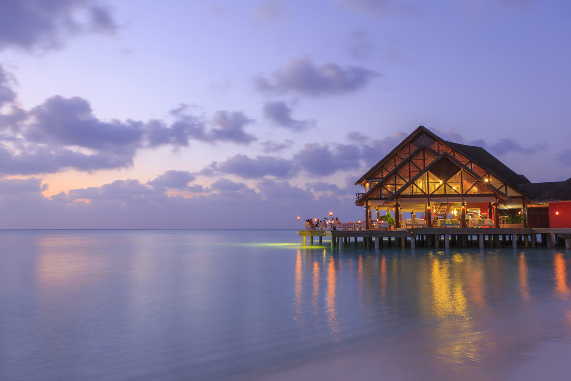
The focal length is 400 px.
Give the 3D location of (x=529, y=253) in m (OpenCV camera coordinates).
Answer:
(17.56, 4.52, 29.00)

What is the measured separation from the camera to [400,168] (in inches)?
1350

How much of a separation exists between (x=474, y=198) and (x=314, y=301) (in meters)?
22.3

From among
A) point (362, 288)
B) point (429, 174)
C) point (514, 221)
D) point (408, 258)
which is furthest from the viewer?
point (514, 221)

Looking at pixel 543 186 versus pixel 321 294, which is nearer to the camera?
pixel 321 294

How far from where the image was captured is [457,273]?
1872 cm

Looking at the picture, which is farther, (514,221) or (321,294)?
(514,221)

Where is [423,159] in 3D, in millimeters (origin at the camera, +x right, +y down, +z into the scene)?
(11884, -2643, 34625)

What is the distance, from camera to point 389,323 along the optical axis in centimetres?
984

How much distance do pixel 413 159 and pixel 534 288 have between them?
2080 cm

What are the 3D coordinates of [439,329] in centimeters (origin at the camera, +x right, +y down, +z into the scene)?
(345, 312, 903)

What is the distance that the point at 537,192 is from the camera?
34094mm

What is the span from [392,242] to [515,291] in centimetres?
2923

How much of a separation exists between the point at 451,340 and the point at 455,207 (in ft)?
102

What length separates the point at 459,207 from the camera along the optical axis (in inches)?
1448

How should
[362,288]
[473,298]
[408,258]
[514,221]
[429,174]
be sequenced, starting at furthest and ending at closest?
[514,221] → [429,174] → [408,258] → [362,288] → [473,298]

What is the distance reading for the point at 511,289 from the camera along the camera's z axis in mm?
14578

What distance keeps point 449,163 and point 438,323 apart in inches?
926

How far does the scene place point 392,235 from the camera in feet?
98.5

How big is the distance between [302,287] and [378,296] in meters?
3.51

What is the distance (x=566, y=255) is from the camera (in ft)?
87.1

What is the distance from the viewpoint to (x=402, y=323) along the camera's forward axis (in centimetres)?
981
